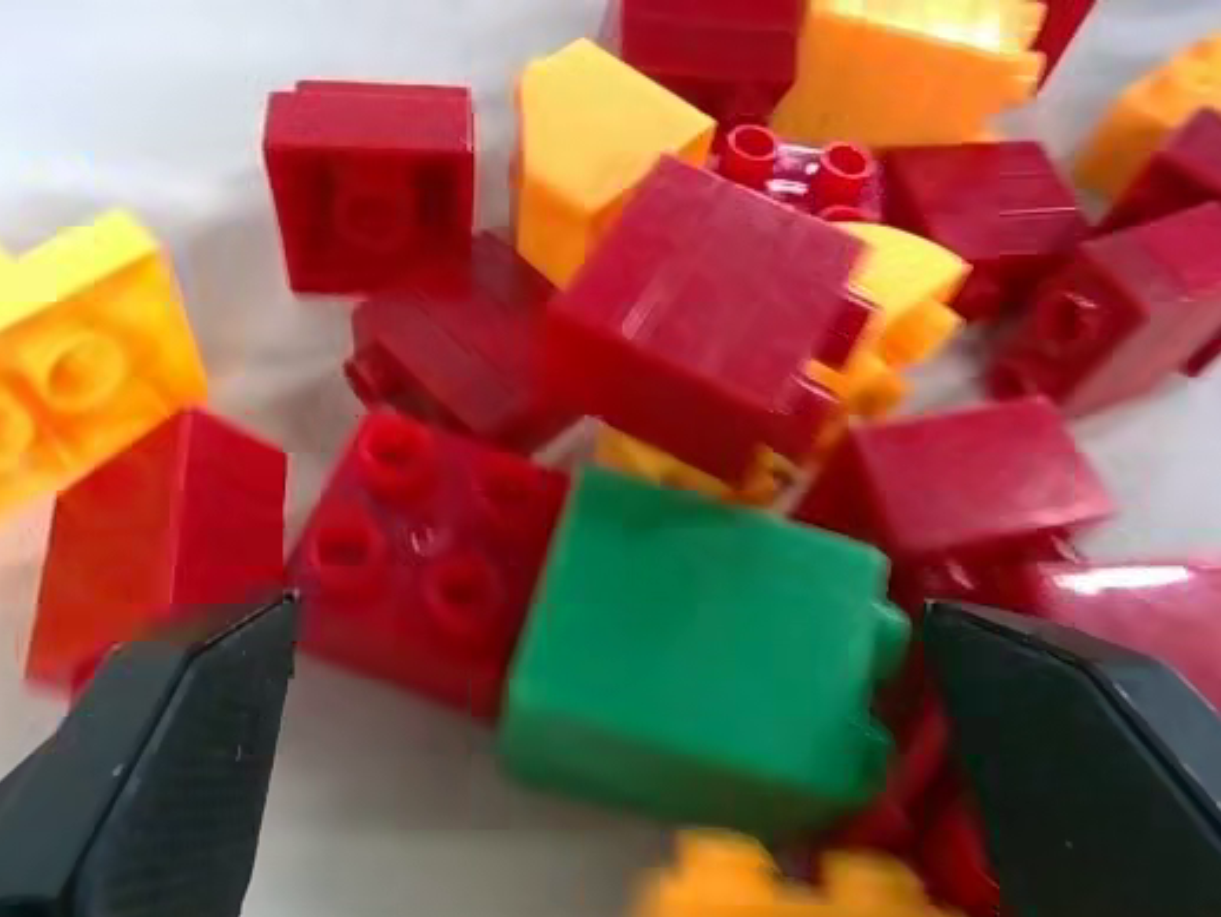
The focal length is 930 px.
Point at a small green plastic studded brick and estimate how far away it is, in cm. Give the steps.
Location: (713, 642)
Edges: (528, 618), (868, 707)
Span in the image = sqrt((868 - 528)**2 + (707 - 618)**2) = 351 px
Actual span ~ 4.0 cm
Depth = focal length * actual span / span in the image = 930 * 4.0 / 351 = 10.6 cm
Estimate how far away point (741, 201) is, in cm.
11.6
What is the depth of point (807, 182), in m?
0.152
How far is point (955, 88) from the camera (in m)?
0.168
